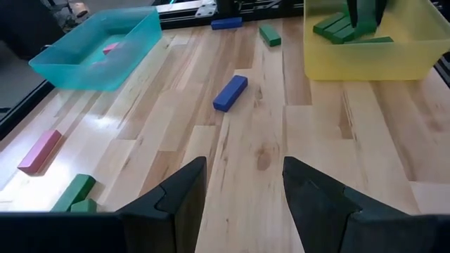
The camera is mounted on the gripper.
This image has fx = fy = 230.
Question: Suppose a sheet of paper hides the photo's right half. Would most of the pink block at x=31, y=162 be hidden?
A) yes
B) no
Answer: B

Question: Is the blue block at x=227, y=97 the wrong answer to 'which is more to the left in this image, the blue block at x=227, y=97 or the pink block at x=31, y=162?'
A) yes
B) no
Answer: A

Question: With the gripper at the image centre, which of its sides is less likely to bump the green block at x=86, y=206, left or right?
A) right
B) left
Answer: A

Question: If I'm looking into the lens and want the blue block at x=227, y=97 moved next to the green block at x=86, y=206, do I move it to my right or left?
A) right
B) left
Answer: A

